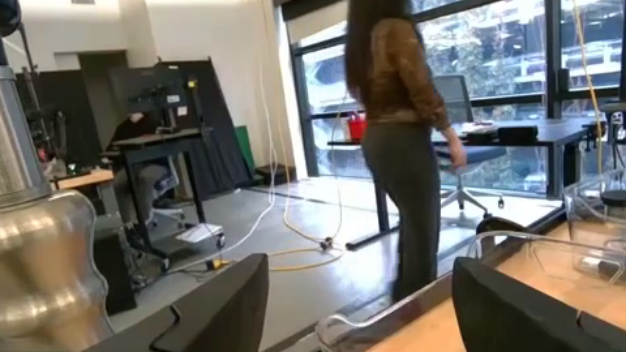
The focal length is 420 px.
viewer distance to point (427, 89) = 148.0 cm
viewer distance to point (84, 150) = 338.8 cm
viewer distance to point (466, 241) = 297.9 cm
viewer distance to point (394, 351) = 43.6 cm
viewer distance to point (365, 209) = 410.2 cm
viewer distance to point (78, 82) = 419.1 cm
